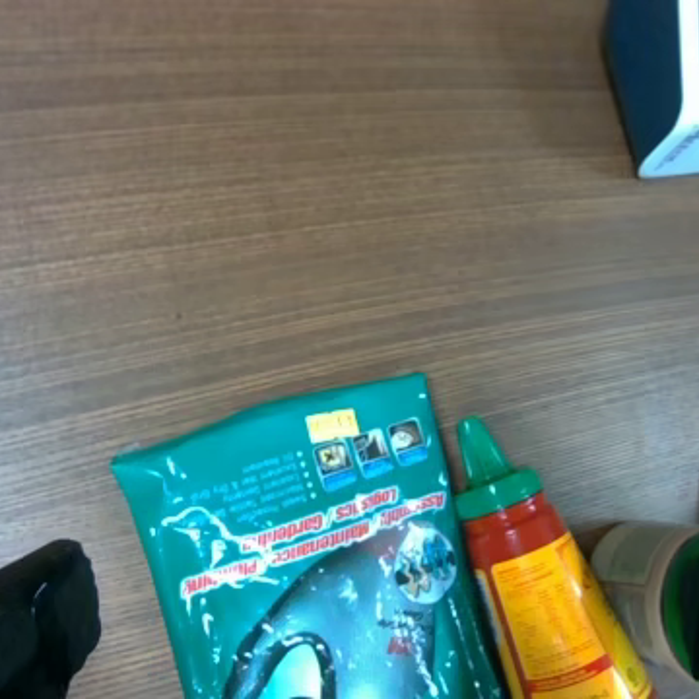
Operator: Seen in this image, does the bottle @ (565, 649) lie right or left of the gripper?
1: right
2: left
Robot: 1
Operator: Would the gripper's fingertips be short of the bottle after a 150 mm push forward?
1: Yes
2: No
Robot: 2
